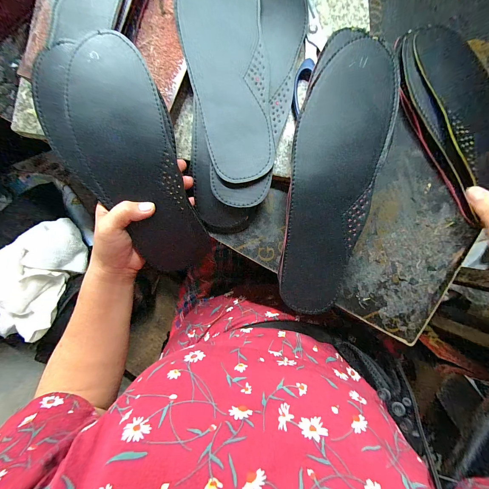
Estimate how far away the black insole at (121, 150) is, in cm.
25.6
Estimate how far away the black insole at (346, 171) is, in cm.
26.1
